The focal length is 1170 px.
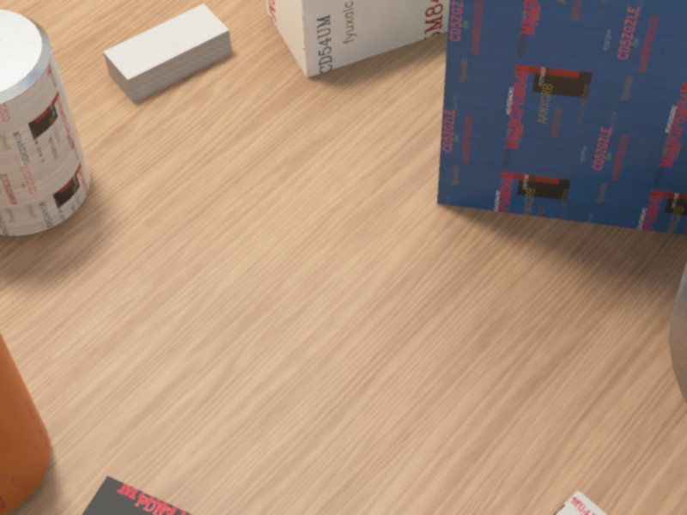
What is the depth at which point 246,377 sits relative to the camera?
60.6 centimetres

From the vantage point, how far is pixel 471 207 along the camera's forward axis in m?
0.668

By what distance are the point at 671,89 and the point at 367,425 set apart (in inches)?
8.78

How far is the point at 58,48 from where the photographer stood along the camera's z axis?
757 millimetres

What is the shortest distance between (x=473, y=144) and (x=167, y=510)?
0.816 feet

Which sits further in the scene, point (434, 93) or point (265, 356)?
point (434, 93)

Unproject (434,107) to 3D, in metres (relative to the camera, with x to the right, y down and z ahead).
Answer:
(0.056, -0.092, 0.718)

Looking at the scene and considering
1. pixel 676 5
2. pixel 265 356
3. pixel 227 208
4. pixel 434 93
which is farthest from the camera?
pixel 434 93

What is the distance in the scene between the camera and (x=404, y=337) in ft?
2.029

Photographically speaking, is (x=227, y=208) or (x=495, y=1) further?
(x=227, y=208)

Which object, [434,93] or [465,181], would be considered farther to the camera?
[434,93]

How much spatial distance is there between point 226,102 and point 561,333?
25.5cm

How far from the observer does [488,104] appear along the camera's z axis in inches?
23.63

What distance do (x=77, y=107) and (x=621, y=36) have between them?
1.128 feet

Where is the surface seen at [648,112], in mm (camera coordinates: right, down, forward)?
(152, -73, 584)

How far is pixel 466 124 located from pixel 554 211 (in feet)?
0.268

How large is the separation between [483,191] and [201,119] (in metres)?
0.183

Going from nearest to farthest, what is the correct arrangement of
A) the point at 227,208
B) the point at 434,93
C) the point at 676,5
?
the point at 676,5, the point at 227,208, the point at 434,93

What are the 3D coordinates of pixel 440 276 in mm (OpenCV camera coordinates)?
(53, 11, 641)

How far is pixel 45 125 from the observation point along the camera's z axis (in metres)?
0.611

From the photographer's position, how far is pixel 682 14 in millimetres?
532

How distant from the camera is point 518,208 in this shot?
2.169 ft

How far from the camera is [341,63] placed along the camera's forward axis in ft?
2.420
